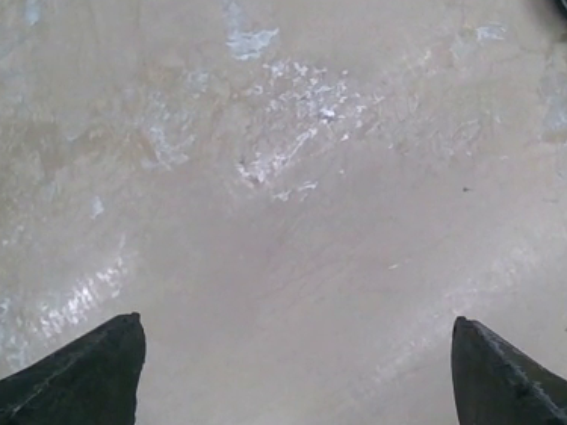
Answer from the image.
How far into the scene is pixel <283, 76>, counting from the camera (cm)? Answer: It's 40 cm away.
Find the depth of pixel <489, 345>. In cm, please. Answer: About 12 cm from the camera.
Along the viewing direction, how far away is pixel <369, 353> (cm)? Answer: It's roughly 41 cm from the lens.
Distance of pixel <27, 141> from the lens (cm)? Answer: That's 38 cm.
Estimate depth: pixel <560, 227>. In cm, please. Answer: Pixel <560, 227> sits about 43 cm away.
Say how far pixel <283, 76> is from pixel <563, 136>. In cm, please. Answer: Around 19 cm.
